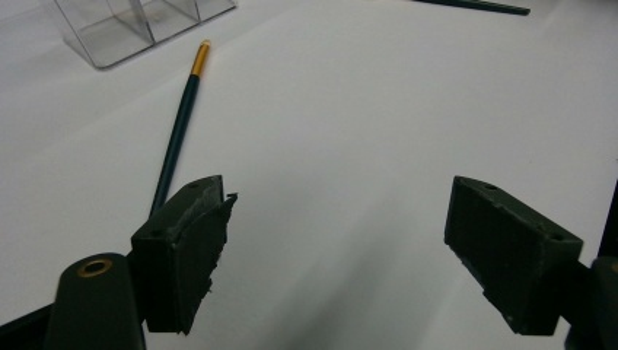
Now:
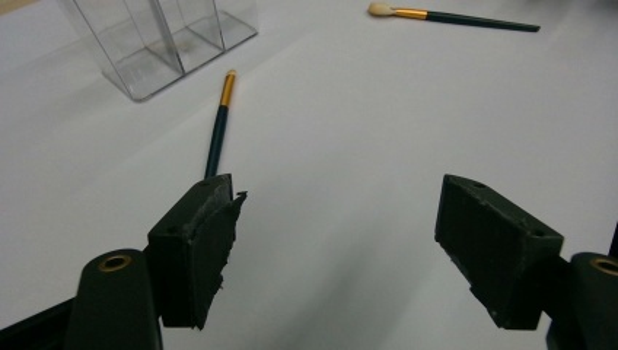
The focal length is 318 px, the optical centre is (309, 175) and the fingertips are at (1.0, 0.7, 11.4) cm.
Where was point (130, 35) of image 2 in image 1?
[97, 4]
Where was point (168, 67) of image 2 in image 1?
[137, 36]
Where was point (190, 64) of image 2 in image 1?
[161, 34]
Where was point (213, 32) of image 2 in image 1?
[188, 4]
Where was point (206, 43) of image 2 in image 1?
[180, 13]
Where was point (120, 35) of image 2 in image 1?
[85, 3]
